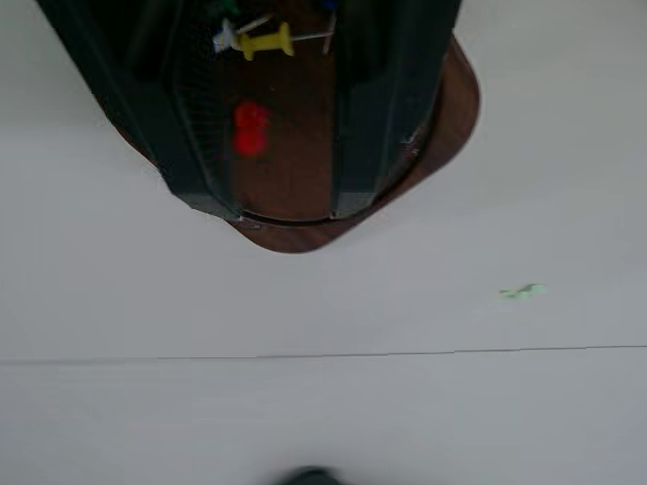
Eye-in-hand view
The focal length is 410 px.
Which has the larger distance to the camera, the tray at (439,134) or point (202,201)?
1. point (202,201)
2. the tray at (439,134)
2

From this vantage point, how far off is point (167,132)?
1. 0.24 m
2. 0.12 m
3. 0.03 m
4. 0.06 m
4

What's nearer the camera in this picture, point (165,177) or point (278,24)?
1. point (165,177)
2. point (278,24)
1

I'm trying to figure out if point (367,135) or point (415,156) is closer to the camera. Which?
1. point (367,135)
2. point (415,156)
1

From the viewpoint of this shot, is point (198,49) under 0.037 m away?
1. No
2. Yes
1

